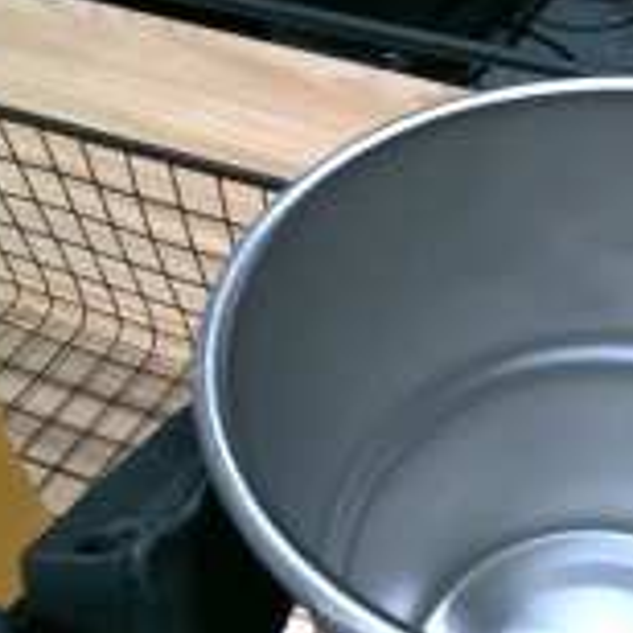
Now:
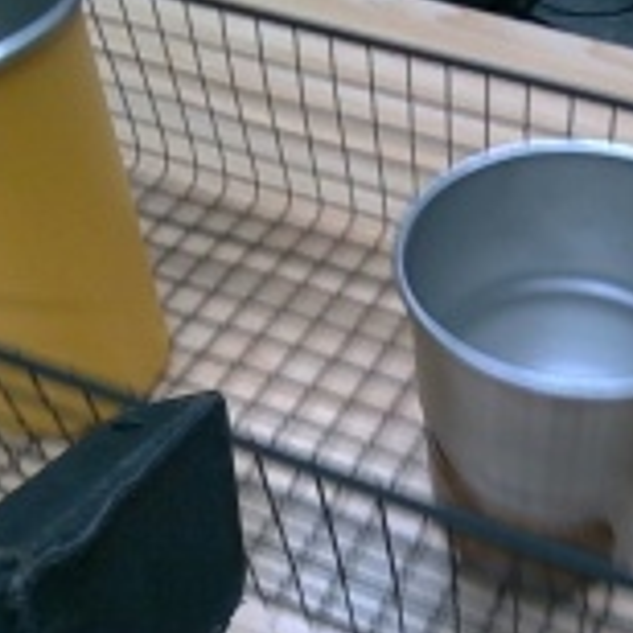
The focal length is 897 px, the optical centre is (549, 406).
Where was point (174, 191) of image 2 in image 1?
[91, 347]
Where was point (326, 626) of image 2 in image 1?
out of view
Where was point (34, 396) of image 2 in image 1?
out of view
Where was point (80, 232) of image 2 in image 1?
out of view
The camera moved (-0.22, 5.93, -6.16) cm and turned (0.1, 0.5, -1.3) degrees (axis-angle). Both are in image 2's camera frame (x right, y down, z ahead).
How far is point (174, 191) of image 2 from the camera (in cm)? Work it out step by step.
Match in image 1: (91, 347)
Lens distortion: small
With the camera's turn undone = (91, 347) rotated by (-0.1, -0.5, 1.3) degrees = (83, 338)
Shift in y = 338 − 191 = 147 px
Pixels from centre = 338 − 406 = -68 px
Depth = (focal length × move down − pixels from centre × move ahead) ÷ shift = (897 × 5.93 − (-68) × (-6.16)) ÷ 147 = (5319.21 − 418.88) ÷ 147 = 4900.33 ÷ 147 = 33.3 cm
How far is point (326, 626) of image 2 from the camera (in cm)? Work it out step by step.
Match in image 1: out of view, so can't triangulate
Estimated depth ≈ 22.2 cm
